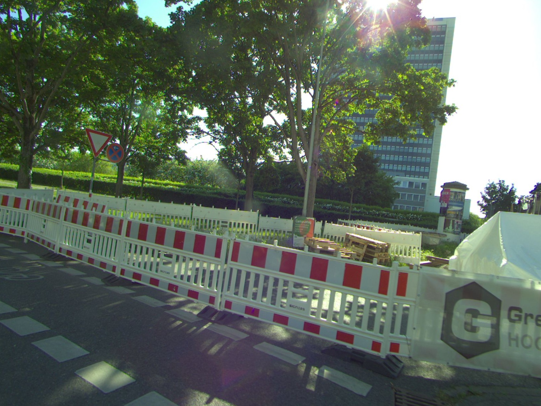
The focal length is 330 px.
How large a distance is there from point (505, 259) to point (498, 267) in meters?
0.29

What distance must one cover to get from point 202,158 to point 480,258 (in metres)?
50.8

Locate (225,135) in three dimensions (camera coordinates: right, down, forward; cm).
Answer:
(-271, -392, 2066)

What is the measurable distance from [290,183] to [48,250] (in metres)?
44.1

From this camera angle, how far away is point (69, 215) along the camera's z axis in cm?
669

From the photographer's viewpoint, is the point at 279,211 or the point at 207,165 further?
the point at 207,165

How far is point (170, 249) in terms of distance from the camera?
4.97 m

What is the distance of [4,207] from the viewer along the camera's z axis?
28.3ft

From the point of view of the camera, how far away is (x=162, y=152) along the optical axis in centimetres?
2814

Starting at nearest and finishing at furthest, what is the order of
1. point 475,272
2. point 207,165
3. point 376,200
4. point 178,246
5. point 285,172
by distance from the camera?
point 178,246
point 475,272
point 376,200
point 285,172
point 207,165

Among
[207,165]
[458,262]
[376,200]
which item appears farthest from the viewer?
[207,165]

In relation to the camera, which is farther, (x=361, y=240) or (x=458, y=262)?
(x=458, y=262)

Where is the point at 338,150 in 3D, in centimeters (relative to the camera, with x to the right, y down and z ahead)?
(374, -275, 1819)

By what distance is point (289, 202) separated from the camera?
38.2 m

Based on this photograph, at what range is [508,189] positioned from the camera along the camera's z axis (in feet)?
125

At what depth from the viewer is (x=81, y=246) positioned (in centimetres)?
907

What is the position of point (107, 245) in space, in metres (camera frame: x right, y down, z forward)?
(-4.43, 1.11, 9.39)

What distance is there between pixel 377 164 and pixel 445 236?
30.8 ft

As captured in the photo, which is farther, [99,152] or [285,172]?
[285,172]

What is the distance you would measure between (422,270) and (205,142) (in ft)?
50.7

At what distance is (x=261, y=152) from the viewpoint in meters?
17.8

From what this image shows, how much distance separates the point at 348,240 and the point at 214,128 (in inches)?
429

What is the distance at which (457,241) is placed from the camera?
65.1 feet
